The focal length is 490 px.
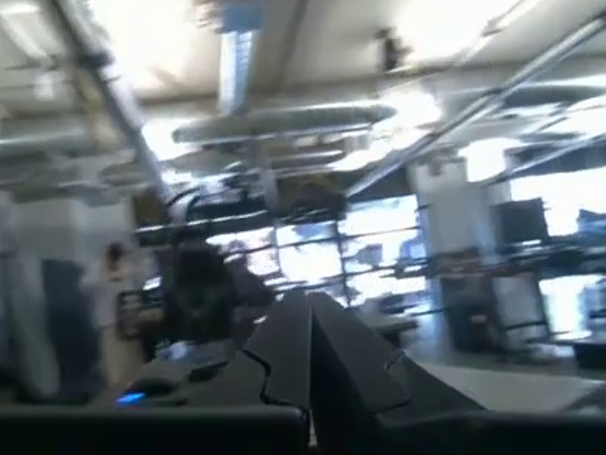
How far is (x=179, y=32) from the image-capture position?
3168 millimetres

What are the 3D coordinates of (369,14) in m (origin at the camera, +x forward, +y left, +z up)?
(3.421, -0.460, 1.483)

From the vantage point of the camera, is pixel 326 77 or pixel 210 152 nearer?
pixel 326 77

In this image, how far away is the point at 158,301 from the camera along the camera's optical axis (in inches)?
21.68

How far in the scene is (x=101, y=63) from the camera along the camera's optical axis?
3030 millimetres

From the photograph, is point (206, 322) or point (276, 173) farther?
point (276, 173)

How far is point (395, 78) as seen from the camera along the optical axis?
434.6 centimetres

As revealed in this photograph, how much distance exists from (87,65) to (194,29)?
724mm

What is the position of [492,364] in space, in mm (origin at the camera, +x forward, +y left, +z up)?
(4163, -1571, -1137)

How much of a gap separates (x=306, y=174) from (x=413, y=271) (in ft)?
4.638

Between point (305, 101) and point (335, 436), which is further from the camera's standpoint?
point (305, 101)

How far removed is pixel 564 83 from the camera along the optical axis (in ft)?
14.664

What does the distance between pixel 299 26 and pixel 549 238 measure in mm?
3026

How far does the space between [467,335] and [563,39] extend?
8.403 feet

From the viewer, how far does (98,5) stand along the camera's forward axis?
2814mm

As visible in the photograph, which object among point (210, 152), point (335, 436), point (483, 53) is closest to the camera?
point (335, 436)

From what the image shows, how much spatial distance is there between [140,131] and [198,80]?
669 mm

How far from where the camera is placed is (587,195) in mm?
4768

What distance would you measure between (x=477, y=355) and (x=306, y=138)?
2561 mm

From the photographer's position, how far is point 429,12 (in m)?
3.489

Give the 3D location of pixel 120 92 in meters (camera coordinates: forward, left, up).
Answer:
(3.343, 1.286, 0.952)

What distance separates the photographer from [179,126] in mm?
4236

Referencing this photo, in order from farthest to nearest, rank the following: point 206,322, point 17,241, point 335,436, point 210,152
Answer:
point 210,152 > point 17,241 > point 206,322 > point 335,436
